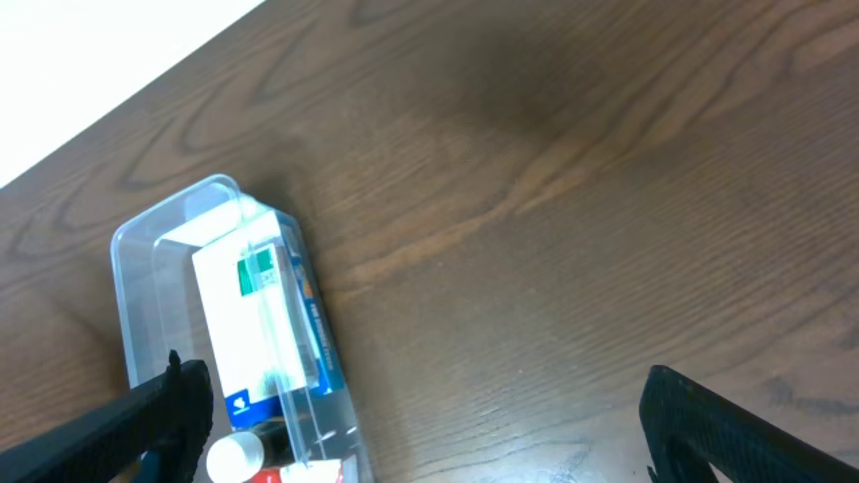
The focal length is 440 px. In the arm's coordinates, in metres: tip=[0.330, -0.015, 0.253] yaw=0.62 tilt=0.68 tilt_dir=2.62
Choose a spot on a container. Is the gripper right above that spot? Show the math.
Container: pixel (210, 213)
Where the gripper would land: (534, 342)
Gap right in the picture ≈ -0.261 m
Gap up in the picture ≈ 0.103 m
Picture right, in the arm's axes = (cos(yaw), sin(yaw)) = (cos(0.62), sin(0.62)) = (0.814, 0.581)
Picture up, in the arm's axes = (-sin(yaw), cos(yaw)) = (-0.581, 0.814)
Move = gap right × picture right + gap up × picture up = -0.261 × (0.814, 0.581) + 0.103 × (-0.581, 0.814) = (-0.272, -0.068) m
Goal = tip + move = (0.330, -0.015) + (-0.272, -0.068) = (0.058, -0.083) m
Length of the move = √((-0.272)² + (-0.068)²) = 0.280 m
Lined up (within 0.02 m)? 0.280 ≥ 0.02, so no
